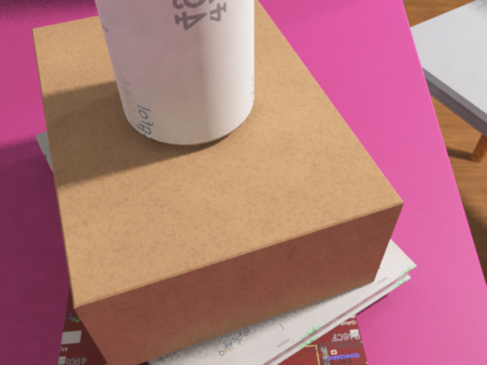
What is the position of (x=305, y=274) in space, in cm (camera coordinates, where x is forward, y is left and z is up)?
(23.4, -2.9, -4.4)

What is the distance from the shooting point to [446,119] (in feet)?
4.175

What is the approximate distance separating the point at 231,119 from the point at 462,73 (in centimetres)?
53.8

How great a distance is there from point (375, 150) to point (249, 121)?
15.1 centimetres

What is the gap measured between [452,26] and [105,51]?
613 mm

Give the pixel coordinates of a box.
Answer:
(205, 205)

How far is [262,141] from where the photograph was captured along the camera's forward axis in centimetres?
24.0

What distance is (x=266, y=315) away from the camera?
0.253 metres

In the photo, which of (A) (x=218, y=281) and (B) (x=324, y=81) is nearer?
(A) (x=218, y=281)

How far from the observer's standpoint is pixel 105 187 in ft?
0.731

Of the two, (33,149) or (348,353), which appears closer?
(348,353)

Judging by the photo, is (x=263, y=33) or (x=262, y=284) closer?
(x=262, y=284)

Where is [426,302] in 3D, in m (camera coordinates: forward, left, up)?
(0.289, -0.106, -0.070)

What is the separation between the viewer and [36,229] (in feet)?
1.070

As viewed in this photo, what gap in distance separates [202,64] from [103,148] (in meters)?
0.071

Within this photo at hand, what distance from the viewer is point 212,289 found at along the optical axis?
0.213 metres

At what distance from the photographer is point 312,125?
0.809 feet

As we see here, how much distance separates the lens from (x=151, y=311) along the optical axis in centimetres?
20.9
